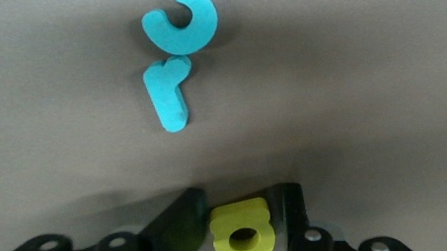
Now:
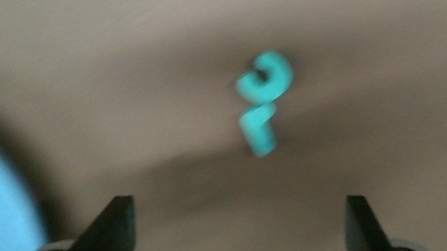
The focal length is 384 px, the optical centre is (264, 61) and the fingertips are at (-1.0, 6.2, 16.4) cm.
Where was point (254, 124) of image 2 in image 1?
[164, 83]
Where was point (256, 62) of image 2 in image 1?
out of view
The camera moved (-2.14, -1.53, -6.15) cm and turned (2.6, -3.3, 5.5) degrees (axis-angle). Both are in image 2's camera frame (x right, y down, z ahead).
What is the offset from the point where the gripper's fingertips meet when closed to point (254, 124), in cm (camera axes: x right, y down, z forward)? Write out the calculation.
Same point in image 1: (164, 83)
Lens distortion: small
With the camera's turn undone = (164, 83) rotated by (-2.6, 3.3, -5.5) degrees = (190, 108)
Shift in x = 190 - 254 = -64 px
Pixels from centre = 190 - 264 = -74 px
Depth = (focal length · move right - pixels from centre · move ahead) / shift = (384 · (-2.14) - (-74) · (-6.15)) / (-64) = (-821.76 - 455.1) / (-64) = -1276.86 / (-64) = 20.0 cm
Right of the camera = (x - centre x) · depth / focal length = (254 - 264) · 20.0 / 384 = -0.5 cm
Down from the camera = (y - centre y) · depth / focal length = (124 - 61) · 20.0 / 384 = 3.3 cm
From the fingertips = (right, down, depth) - fingertips = (-0.5, 3.3, 20.0) - (-1.0, 6.2, 16.4) = (0.5, -2.9, 3.6) cm
Between the fingers? no
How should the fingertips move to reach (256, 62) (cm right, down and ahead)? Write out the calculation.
Same point in image 1: out of view, so can't triangulate
Depth ≈ 19.9 cm
Right of the camera = (x - centre x) · depth / focal length = (256 - 264) · 19.9 / 384 = -0.4 cm
Down from the camera = (y - centre y) · depth / focal length = (62 - 61) · 19.9 / 384 = 0.1 cm
From the fingertips = (right, down, depth) - fingertips = (-0.4, 0.1, 19.9) - (-1.0, 6.2, 16.4) = (0.6, -6.1, 3.5) cm
Between the fingers? no
